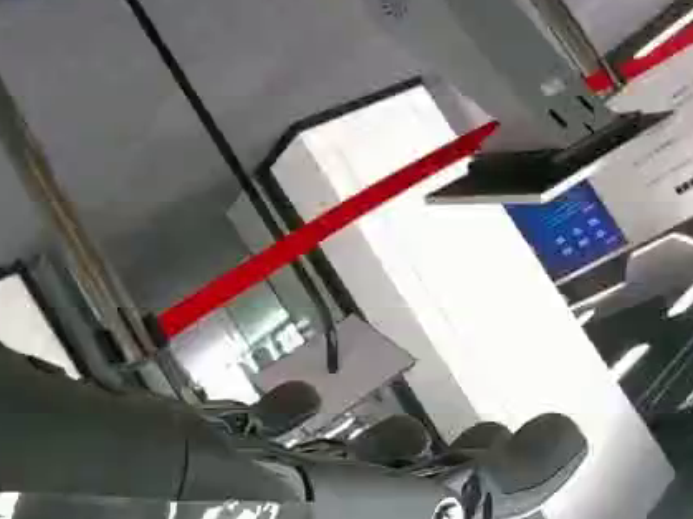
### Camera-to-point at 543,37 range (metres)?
The point at 543,37 sits about 1.45m away.

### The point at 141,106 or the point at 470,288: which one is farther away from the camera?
The point at 470,288, it's more distant.

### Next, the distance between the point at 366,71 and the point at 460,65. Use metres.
My estimate is 2.04m.

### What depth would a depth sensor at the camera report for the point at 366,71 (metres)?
Close to 3.41m.

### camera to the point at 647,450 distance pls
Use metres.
It's 3.82m away.

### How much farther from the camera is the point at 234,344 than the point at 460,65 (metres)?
2.89m behind.

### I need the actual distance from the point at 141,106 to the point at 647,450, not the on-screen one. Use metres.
It's about 3.13m.

